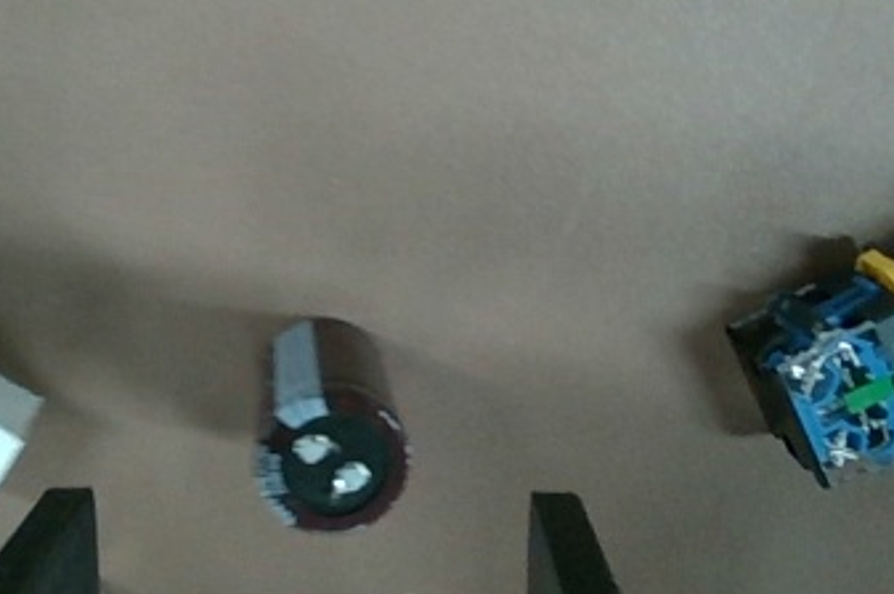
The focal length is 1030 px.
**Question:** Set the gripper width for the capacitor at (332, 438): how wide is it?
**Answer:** Roughly 2.7 cm

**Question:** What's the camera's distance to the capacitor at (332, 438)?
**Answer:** Roughly 19.4 cm

